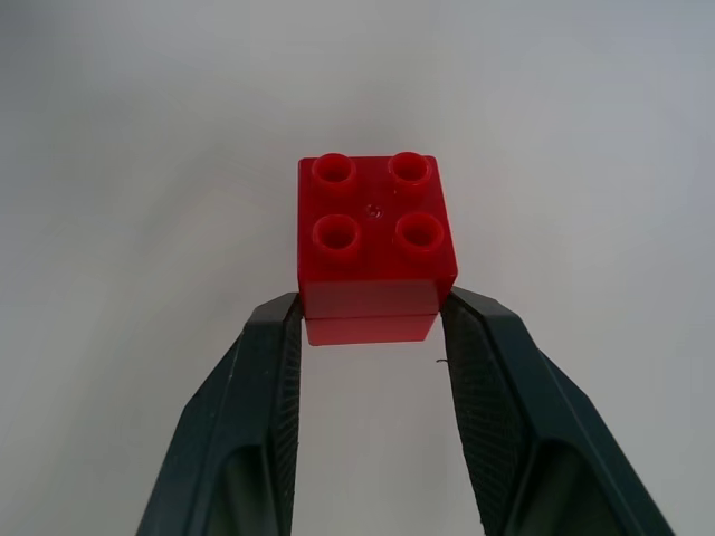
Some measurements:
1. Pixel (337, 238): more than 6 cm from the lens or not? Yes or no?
yes
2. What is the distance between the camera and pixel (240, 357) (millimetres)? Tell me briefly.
The range from the camera to pixel (240, 357) is 69 mm.
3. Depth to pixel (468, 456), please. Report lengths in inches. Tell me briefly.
In this image, the depth of pixel (468, 456) is roughly 3 in.
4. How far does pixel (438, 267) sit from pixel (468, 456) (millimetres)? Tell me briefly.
The vector from pixel (468, 456) to pixel (438, 267) has a length of 34 mm.
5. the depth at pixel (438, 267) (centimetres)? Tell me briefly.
The distance from the camera to pixel (438, 267) is 9 cm.
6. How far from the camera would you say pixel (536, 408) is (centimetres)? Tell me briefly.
The depth of pixel (536, 408) is 6 cm.
